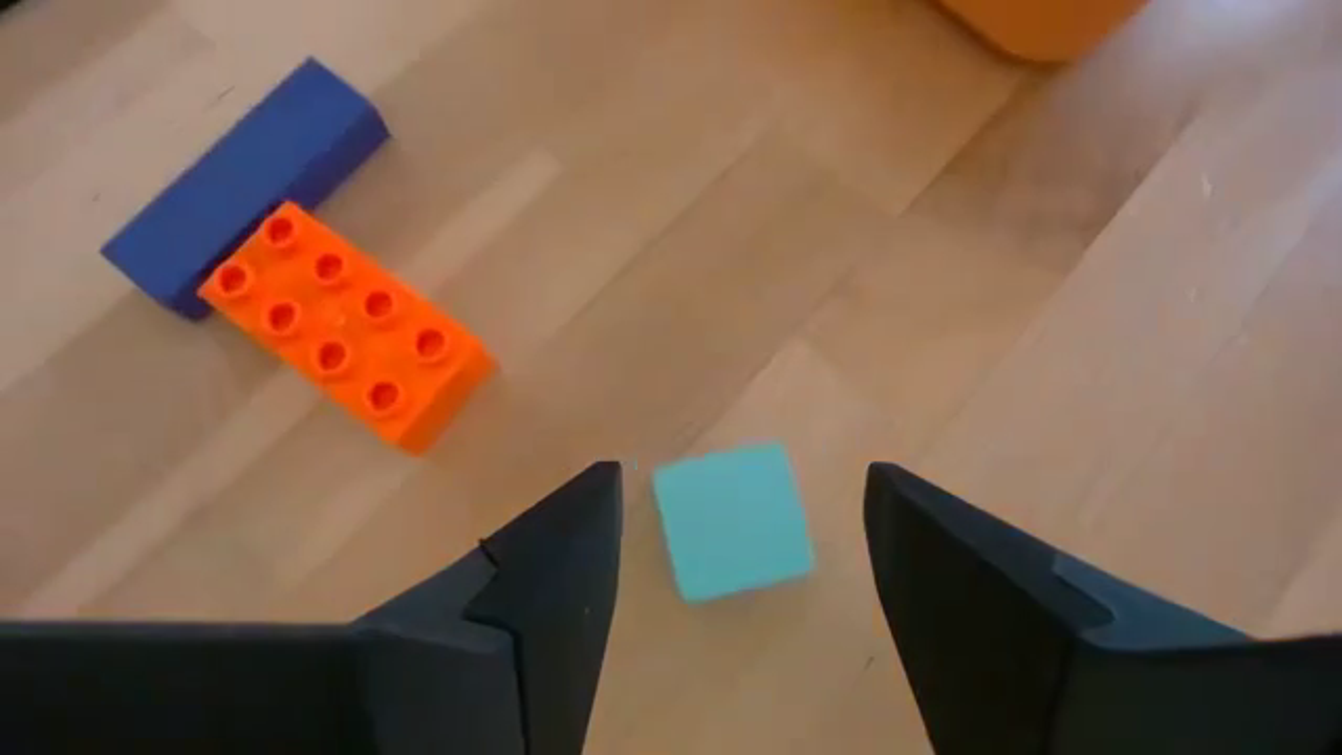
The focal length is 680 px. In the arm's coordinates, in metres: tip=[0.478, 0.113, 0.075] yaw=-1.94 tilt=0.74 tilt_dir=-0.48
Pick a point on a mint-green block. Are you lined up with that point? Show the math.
Mint-green block: pixel (732, 521)
Spot straight below the gripper: (705, 540)
Error right in the picture ~ 0.006 m
Error up in the picture ~ 0.004 m
Picture right, in the arm's axes = (cos(yaw), sin(yaw)) = (cos(-1.94), sin(-1.94)) = (-0.361, -0.933)
Picture up, in the arm's axes = (-sin(yaw), cos(yaw)) = (0.933, -0.361)
Move = error right * picture right + error up * picture up = 0.006 * (-0.361, -0.933) + 0.004 * (0.933, -0.361) = (0.002, -0.007) m
Goal = tip + move = (0.478, 0.113) + (0.002, -0.007) = (0.480, 0.106) m
Distance to move = sqrt(0.002**2 + (-0.007)**2) = 0.007 m
Lined up (within 0.02 m)? 0.007 < 0.02, so yes
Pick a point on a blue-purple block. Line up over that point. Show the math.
Blue-purple block: pixel (240, 187)
Spot straight below the gripper: (705, 540)
Error right in the picture ~ -0.121 m
Error up in the picture ~ 0.091 m
Picture right, in the arm's axes = (cos(yaw), sin(yaw)) = (cos(-1.94), sin(-1.94)) = (-0.361, -0.933)
Picture up, in the arm's axes = (-sin(yaw), cos(yaw)) = (0.933, -0.361)
Move = error right * picture right + error up * picture up = -0.121 * (-0.361, -0.933) + 0.091 * (0.933, -0.361) = (0.129, 0.080) m
Goal = tip + move = (0.478, 0.113) + (0.129, 0.080) = (0.607, 0.193) m
Distance to move = sqrt(0.129**2 + 0.080**2) = 0.152 m
Lined up to begin with (within 0.02 m)? 0.152 >= 0.02, so no
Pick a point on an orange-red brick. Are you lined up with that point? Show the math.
Orange-red brick: pixel (349, 326)
Spot straight below the gripper: (705, 540)
Error right in the picture ~ -0.087 m
Error up in the picture ~ 0.052 m
Picture right, in the arm's axes = (cos(yaw), sin(yaw)) = (cos(-1.94), sin(-1.94)) = (-0.361, -0.933)
Picture up, in the arm's axes = (-sin(yaw), cos(yaw)) = (0.933, -0.361)
Move = error right * picture right + error up * picture up = -0.087 * (-0.361, -0.933) + 0.052 * (0.933, -0.361) = (0.080, 0.062) m
Goal = tip + move = (0.478, 0.113) + (0.080, 0.062) = (0.558, 0.175) m
Distance to move = sqrt(0.080**2 + 0.062**2) = 0.101 m
Lined up (within 0.02 m)? 0.101 >= 0.02, so no
